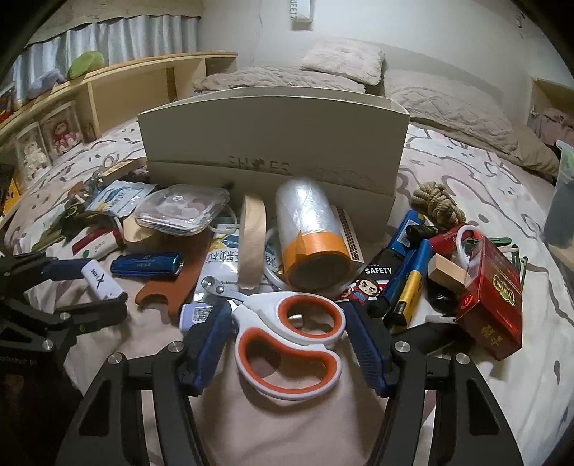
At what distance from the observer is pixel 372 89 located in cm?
78.9

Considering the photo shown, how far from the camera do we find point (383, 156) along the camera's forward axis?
14.5 centimetres

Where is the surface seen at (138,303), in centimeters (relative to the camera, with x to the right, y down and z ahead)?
(-11.0, 4.2, 13.1)

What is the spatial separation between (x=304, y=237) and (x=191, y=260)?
0.311 ft

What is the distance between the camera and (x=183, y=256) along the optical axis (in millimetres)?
165

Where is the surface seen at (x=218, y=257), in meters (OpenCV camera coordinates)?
(-0.052, 0.008, 0.158)

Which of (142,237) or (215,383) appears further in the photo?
(142,237)

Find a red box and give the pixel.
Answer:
(493, 301)

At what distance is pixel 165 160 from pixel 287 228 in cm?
20.0

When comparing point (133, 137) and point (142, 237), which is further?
point (133, 137)

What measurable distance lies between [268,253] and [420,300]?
0.410 ft

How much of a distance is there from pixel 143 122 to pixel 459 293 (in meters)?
0.368

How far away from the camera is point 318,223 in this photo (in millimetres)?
132

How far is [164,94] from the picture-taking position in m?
0.931

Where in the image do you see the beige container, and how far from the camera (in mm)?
(273,143), 171 mm

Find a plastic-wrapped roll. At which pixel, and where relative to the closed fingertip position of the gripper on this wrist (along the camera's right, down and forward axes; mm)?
(310, 233), offset (11, -44, -2)

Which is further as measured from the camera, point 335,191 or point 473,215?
point 473,215

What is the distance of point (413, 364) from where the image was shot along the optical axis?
2.38 inches

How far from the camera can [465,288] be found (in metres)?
0.117

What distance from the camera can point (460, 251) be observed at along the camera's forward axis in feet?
0.507

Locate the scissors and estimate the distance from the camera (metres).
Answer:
(291, 333), 0.104 metres
